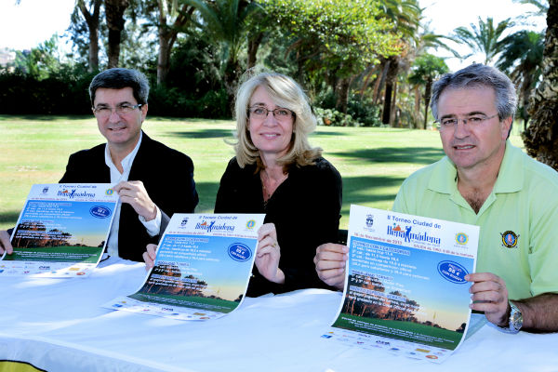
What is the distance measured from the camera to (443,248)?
163 cm

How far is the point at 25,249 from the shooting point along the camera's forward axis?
91.2 inches

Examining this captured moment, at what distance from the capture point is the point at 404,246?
5.45 ft

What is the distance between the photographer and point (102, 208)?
2.28 m

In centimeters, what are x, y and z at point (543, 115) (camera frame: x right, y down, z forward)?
(296, -79, 601)

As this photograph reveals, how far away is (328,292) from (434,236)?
577 mm

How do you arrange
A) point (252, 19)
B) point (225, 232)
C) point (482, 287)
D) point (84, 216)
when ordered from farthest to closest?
point (252, 19) > point (84, 216) > point (225, 232) > point (482, 287)

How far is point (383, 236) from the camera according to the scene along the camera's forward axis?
1688 millimetres

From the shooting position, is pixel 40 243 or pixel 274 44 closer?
pixel 40 243

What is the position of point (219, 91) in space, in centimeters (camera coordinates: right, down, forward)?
(-268, -422, 2397)

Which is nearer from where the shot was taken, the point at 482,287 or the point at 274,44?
the point at 482,287

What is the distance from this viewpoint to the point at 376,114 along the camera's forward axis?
99.9 ft

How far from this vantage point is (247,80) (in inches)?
114

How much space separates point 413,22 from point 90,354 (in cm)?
2939

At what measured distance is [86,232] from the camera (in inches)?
90.3

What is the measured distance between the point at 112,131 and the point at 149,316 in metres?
1.46

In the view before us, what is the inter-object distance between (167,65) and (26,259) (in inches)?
1004

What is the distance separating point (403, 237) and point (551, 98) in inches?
205

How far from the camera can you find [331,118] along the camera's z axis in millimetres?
26281

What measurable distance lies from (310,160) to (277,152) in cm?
18

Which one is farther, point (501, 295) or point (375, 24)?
point (375, 24)

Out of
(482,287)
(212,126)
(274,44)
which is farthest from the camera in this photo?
(274,44)

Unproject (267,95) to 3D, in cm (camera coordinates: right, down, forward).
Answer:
(-6, -46, 275)
